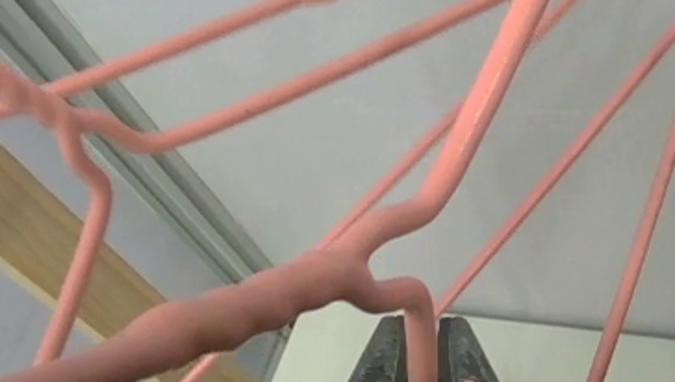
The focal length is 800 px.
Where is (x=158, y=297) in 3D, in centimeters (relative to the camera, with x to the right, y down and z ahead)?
(-6.1, 3.8, 28.8)

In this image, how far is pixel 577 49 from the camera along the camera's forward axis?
1.273ft

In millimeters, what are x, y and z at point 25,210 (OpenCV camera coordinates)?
(-86, 6, 236)

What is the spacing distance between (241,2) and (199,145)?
0.515ft

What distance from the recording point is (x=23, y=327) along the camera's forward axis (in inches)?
20.56

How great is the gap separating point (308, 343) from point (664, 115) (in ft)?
1.26

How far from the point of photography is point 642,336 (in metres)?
0.57

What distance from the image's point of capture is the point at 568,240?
51.6cm

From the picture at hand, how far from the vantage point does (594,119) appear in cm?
42.0

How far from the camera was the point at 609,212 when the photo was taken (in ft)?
1.56

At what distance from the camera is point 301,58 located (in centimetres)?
47.2

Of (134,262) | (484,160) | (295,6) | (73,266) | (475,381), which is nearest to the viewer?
(475,381)

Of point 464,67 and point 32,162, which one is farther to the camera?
point 32,162

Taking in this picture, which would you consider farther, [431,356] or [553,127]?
[553,127]

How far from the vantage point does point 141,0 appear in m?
0.48

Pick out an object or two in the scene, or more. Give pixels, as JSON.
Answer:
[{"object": "pink hanger", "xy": [197, 319]}]

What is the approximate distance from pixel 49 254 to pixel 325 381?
0.44 m

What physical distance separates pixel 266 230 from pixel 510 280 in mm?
200
